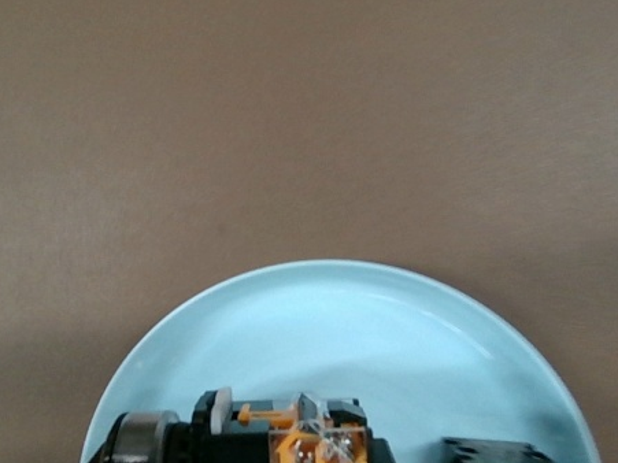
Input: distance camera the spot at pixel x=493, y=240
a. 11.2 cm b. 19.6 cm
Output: b
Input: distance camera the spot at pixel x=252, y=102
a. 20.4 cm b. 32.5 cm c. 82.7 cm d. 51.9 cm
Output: a
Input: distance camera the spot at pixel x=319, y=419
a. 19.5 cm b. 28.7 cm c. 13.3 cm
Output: c
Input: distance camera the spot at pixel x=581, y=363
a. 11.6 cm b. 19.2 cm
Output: b
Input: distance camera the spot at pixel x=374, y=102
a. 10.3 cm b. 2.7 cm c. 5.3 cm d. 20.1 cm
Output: d
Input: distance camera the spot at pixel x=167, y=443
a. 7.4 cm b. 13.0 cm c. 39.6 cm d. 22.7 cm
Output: b
